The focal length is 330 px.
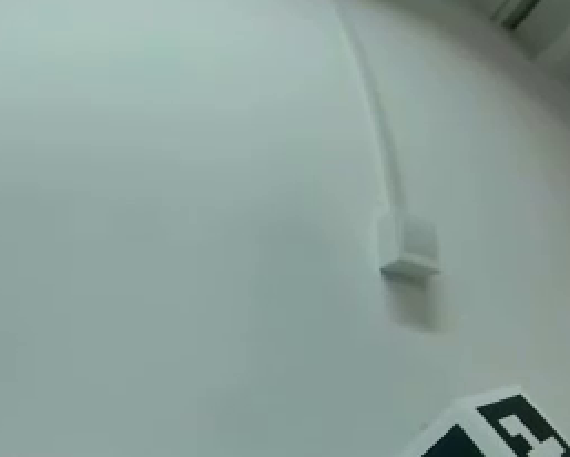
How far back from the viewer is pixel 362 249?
54.0 centimetres

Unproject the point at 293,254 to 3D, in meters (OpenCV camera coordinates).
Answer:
(0.013, 0.035, 0.490)

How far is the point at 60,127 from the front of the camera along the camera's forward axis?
1.498 ft

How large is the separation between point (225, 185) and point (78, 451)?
41.2cm

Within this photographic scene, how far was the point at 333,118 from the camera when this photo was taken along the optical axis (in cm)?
65.1

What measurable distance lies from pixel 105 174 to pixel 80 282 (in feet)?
0.552

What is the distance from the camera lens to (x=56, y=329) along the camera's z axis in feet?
1.062

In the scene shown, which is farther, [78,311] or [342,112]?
[342,112]

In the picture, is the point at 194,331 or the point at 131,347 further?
the point at 194,331

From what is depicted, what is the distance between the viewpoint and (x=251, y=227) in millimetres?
484

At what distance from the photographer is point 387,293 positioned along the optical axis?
52.3cm

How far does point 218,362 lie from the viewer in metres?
0.382

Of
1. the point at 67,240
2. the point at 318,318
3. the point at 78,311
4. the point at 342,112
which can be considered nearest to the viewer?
the point at 78,311

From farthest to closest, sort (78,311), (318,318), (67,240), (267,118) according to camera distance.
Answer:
(267,118), (318,318), (67,240), (78,311)

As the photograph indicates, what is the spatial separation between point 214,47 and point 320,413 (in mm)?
649

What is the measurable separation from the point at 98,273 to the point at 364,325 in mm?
371

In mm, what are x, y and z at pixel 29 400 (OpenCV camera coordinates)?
(-287, 189, 272)

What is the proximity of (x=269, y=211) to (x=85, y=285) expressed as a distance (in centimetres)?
27.6

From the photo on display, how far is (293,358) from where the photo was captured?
0.422 meters

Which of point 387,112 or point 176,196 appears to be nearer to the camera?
point 176,196

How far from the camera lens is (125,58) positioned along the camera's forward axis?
1.856ft

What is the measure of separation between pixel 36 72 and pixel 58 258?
381 millimetres

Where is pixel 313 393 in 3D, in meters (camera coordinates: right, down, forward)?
(0.048, 0.205, 0.412)
